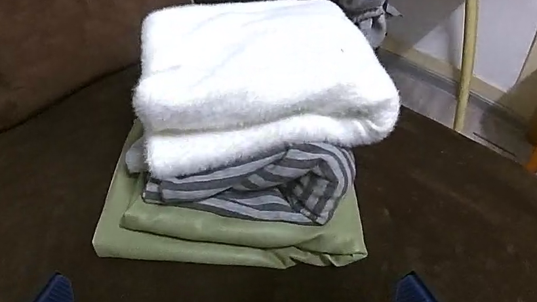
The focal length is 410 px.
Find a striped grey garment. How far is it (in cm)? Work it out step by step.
Position in the image: (260, 180)
Edge pixels: (144, 184), (352, 184)
Apparent size = 352 - 144 = 208 px
Physical size ≈ 20.4 cm
Depth = focal length · physical size / apparent size = 410 · 20.4 / 208 = 40.2 cm
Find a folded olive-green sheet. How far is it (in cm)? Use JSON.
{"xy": [227, 237], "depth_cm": 40.7}
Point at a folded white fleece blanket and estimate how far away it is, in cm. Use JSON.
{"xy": [260, 68], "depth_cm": 35.5}
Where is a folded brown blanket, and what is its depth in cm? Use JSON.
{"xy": [31, 22], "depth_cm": 54.9}
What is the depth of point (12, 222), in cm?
46.2
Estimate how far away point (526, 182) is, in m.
0.48
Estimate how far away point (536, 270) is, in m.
0.38
